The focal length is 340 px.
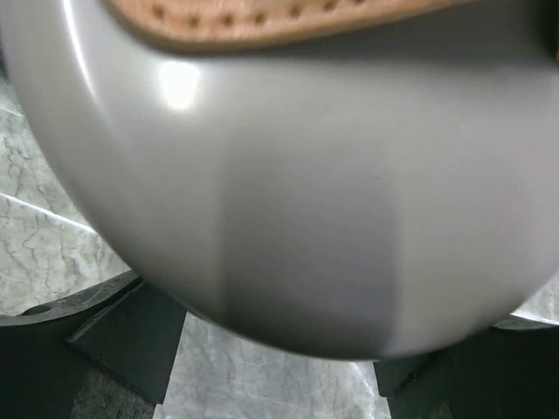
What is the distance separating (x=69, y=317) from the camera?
0.228 ft

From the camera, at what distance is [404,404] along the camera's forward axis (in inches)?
3.37

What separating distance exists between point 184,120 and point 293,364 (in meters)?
0.199

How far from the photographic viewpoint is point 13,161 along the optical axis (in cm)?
17.5

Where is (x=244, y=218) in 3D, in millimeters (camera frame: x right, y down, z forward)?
(-6, 2, 52)

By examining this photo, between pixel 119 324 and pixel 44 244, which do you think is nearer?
pixel 119 324

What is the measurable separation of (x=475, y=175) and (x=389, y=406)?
3.02 inches

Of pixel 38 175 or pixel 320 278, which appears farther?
pixel 38 175

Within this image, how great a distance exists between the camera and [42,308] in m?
0.080

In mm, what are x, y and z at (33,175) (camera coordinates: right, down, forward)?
(-131, -17, 177)

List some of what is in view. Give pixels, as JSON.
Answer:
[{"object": "grey lid", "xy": [289, 201]}]

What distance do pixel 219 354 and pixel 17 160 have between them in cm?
15.1

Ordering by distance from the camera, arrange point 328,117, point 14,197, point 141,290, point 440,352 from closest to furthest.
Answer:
1. point 328,117
2. point 440,352
3. point 141,290
4. point 14,197

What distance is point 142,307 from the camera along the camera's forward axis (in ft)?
0.313

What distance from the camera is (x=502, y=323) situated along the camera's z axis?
0.063 m

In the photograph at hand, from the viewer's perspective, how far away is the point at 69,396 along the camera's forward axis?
0.068 m

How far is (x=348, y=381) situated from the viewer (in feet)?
0.733

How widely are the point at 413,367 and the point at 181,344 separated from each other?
0.504ft
